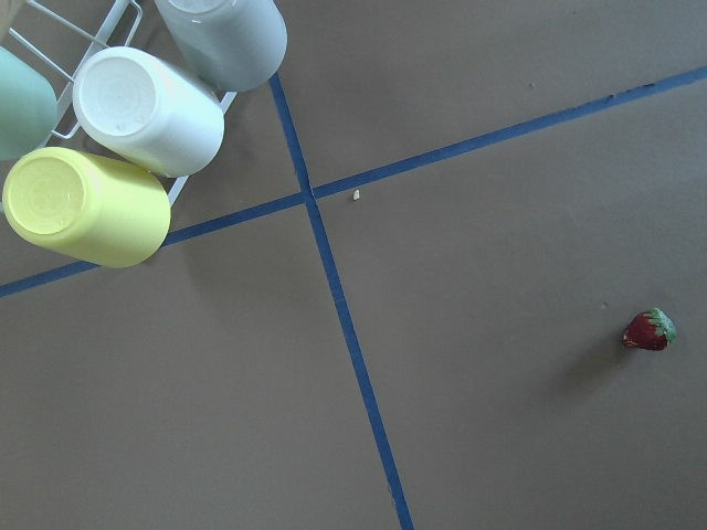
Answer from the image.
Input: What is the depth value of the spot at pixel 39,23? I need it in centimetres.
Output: Somewhere near 44.8 cm.
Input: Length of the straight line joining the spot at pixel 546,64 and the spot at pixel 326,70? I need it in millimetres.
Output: I'd say 183 mm.
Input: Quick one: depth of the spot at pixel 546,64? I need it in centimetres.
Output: I'd say 42.6 cm.
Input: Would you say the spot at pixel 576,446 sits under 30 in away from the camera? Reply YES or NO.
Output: YES
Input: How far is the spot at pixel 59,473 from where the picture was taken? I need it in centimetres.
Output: About 43.5 cm.
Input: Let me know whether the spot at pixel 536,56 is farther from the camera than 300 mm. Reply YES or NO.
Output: YES
